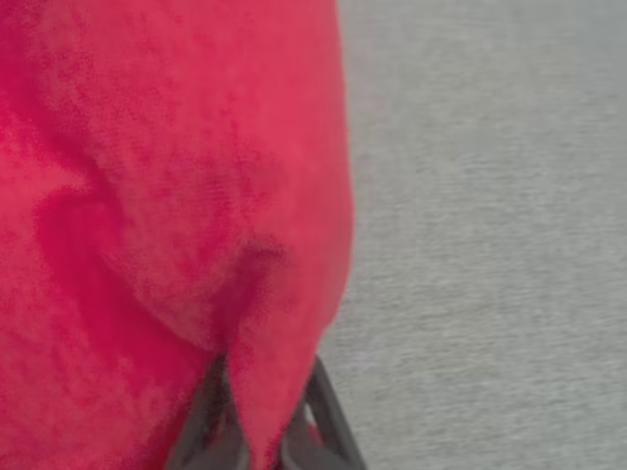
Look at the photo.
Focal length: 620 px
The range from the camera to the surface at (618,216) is 0.20 m.
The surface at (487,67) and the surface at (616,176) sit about 0.05 m from each other.
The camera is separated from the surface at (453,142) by 0.19 m.
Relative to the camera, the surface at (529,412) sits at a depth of 0.17 m.
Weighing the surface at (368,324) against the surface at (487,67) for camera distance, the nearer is the surface at (368,324).
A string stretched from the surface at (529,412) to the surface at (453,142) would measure 0.08 m.
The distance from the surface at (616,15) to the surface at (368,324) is 0.15 m.
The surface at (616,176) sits 0.21 m from the camera.
